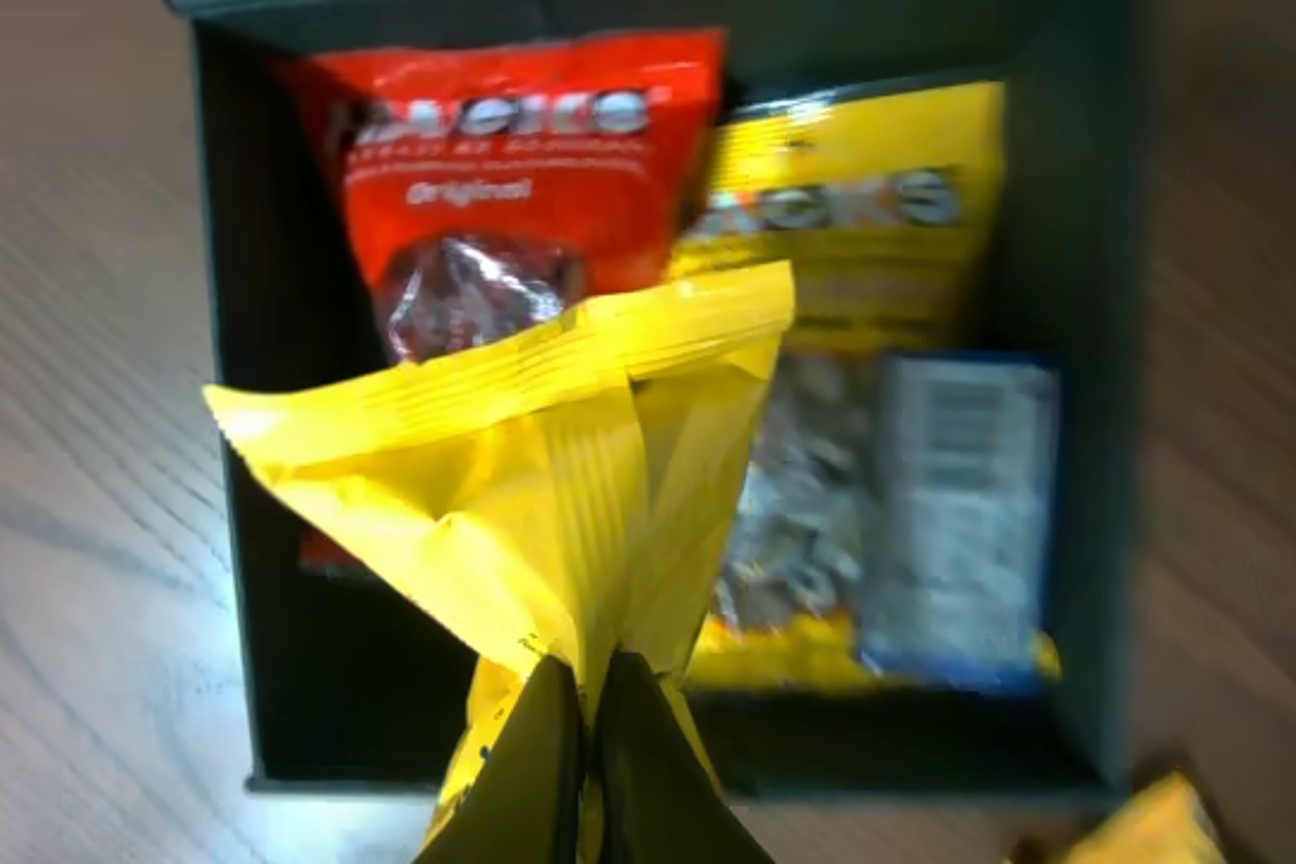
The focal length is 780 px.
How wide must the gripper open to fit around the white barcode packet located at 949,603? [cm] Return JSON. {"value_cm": 3.6}
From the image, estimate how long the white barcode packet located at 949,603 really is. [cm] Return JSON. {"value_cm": 7.5}
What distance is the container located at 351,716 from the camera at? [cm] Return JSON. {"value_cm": 21.3}
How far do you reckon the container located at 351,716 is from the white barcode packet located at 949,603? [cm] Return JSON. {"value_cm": 15.6}
